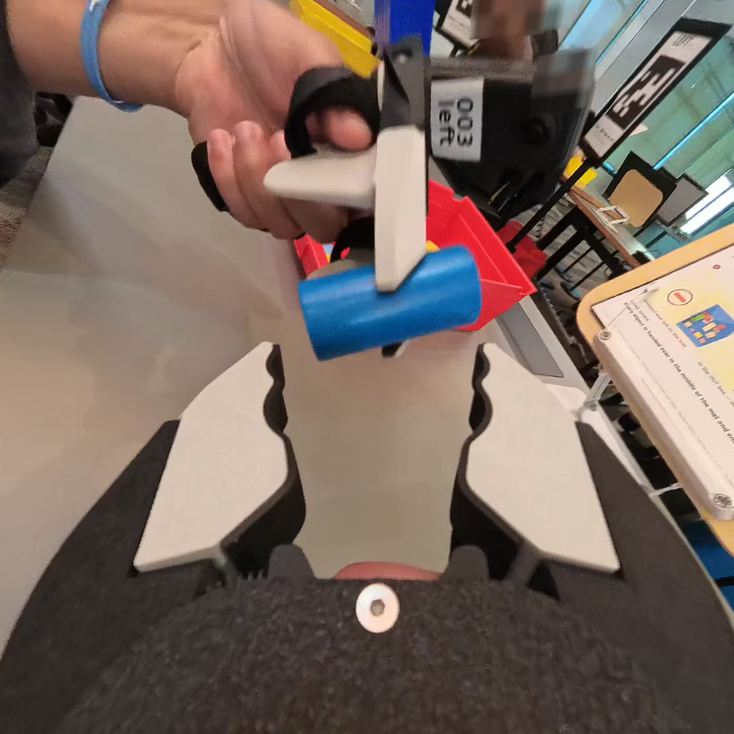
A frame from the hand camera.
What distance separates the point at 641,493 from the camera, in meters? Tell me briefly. The point at 641,493 is at a depth of 0.068 m.
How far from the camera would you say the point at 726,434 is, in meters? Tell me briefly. The distance between the lens and the point at 726,434 is 0.317 m.
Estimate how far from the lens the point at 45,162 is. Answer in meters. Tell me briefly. The distance from the camera to the point at 45,162 is 1.186 m.
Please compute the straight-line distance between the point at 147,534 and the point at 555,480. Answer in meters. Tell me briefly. The point at 555,480 lies at a distance from the point at 147,534 of about 0.080 m.
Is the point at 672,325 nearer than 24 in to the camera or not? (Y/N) Y
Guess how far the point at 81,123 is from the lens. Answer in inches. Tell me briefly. The depth of the point at 81,123 is 14.8 in.
